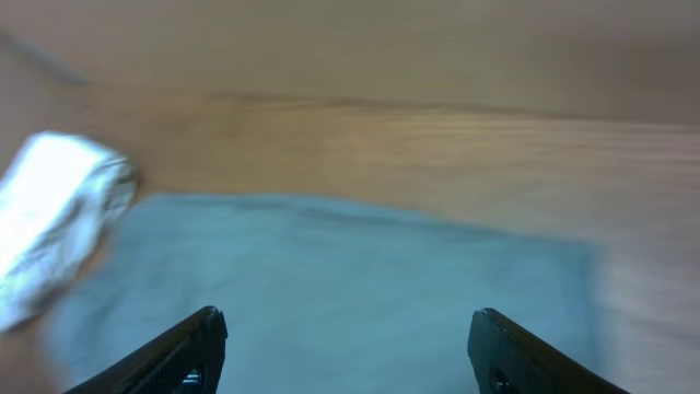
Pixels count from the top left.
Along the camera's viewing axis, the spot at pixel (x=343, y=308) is 32.6 centimeters out.
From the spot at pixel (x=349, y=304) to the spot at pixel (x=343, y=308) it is 0.6 centimeters.
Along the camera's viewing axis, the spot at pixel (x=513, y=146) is 33.5 centimeters out.
